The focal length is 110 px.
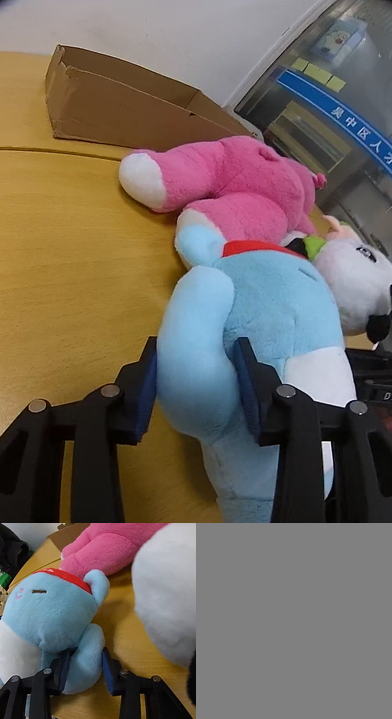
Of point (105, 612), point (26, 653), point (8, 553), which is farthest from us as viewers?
point (8, 553)

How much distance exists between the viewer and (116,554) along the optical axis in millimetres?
139

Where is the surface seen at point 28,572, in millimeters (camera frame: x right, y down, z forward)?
(-306, -221, 397)

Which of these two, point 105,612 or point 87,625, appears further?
point 105,612

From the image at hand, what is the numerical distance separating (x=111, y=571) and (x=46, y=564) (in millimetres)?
300

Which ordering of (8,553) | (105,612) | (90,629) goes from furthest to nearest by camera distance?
(8,553), (105,612), (90,629)

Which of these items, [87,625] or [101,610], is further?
[101,610]

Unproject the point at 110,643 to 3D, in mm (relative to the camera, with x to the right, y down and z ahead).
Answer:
(16, 29, 139)

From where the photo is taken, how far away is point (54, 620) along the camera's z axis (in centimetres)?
9.1

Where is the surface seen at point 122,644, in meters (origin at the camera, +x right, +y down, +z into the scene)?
(0.030, 0.028, 0.134)

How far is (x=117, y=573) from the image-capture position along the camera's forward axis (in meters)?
0.189

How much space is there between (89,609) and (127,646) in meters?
0.064

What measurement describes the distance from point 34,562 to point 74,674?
0.574 metres

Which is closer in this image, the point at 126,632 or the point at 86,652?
the point at 86,652

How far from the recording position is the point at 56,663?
86mm

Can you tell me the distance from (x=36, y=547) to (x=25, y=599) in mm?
1429

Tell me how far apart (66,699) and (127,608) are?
14.9 cm

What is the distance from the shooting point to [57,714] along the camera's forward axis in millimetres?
107

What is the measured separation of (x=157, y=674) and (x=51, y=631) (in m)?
0.118

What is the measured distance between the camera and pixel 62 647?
0.100 m

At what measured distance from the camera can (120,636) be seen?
0.139 m

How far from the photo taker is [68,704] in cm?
11.2

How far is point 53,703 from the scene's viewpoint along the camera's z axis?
0.388ft
